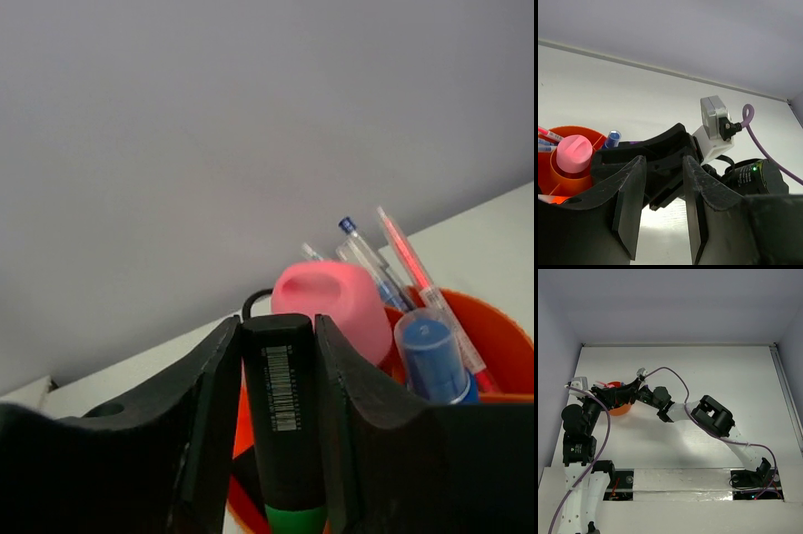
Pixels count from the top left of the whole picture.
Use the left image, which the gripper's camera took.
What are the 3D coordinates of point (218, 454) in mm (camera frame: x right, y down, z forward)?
(-11, 44, 104)

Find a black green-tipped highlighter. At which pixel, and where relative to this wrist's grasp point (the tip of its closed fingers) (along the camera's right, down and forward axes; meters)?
(281, 445), offset (0.001, 0.040, -0.001)

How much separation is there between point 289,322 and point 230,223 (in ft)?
1.041

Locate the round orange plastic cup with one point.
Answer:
(507, 361)

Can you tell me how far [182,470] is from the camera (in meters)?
0.073

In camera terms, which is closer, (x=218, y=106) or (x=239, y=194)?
(x=218, y=106)

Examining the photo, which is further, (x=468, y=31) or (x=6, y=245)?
(x=6, y=245)

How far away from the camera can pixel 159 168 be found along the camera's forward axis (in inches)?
16.36

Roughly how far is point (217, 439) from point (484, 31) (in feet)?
1.458

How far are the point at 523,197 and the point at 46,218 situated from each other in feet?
1.550

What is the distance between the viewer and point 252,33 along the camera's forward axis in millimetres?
373

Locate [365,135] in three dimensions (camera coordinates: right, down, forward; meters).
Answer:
(0.096, -0.129, 0.424)

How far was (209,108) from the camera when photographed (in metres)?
0.396

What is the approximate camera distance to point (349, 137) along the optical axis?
1.389 feet

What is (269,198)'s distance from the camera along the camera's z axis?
1.450 ft

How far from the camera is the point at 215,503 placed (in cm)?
10.0

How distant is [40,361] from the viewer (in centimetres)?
49.7

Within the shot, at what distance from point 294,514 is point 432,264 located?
300 millimetres

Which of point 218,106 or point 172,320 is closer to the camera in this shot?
point 218,106
